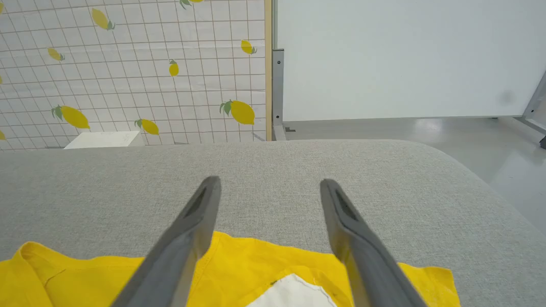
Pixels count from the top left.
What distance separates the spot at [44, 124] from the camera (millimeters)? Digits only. 833
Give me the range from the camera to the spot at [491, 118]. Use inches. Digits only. 49
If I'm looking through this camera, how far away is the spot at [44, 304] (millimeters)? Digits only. 169
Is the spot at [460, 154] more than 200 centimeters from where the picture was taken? no
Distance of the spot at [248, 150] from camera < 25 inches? yes
